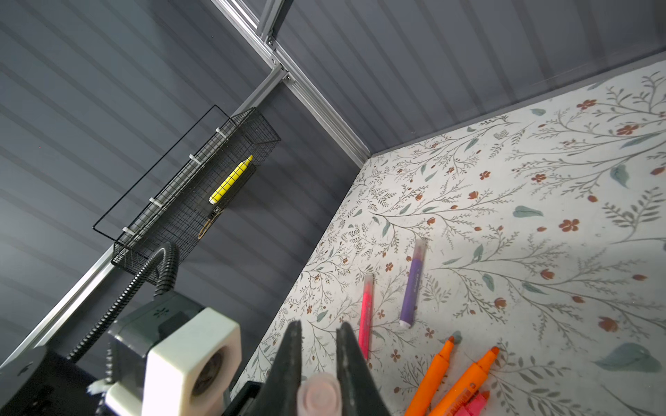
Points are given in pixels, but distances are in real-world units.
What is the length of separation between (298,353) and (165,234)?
1.935ft

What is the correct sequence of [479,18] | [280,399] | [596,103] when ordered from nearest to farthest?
[280,399] → [596,103] → [479,18]

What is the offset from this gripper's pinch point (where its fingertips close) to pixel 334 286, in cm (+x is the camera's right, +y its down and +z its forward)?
(2.4, 11.2, 40.3)

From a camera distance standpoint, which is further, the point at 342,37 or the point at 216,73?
the point at 216,73

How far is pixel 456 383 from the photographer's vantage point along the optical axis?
9.22 inches

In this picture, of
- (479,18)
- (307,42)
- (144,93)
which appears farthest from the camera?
(307,42)

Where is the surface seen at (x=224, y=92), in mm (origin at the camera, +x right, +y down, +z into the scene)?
(-262, -280, 622)

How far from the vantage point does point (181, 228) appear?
0.557 metres

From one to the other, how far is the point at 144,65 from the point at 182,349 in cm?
67.3

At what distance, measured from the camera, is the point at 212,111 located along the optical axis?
605 millimetres

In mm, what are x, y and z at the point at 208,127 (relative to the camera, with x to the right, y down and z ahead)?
(-292, -185, 599)

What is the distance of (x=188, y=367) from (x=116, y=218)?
57.3 cm

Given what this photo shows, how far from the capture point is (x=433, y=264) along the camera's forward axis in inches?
13.88

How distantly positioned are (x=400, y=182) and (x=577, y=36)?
1.099 ft

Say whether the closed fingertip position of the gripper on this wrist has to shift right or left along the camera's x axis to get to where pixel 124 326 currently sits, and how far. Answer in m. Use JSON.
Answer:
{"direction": "left", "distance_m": 0.081}

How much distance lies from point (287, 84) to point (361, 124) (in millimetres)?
253

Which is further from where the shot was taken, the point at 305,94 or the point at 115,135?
the point at 305,94

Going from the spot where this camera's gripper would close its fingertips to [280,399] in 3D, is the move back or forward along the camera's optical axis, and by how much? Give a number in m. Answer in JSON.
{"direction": "back", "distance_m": 0.038}

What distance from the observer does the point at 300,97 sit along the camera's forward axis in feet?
2.399

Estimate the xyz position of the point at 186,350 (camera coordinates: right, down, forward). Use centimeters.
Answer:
(-5.2, 5.2, 8.9)

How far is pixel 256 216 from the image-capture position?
64.7cm

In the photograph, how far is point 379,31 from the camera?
1.598ft

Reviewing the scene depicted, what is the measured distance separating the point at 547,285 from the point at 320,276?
1.343ft

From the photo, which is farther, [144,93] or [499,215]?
[144,93]

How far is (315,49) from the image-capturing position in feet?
2.015

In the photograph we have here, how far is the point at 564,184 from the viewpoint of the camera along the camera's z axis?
11.13 inches

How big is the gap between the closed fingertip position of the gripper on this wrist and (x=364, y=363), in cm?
3.0
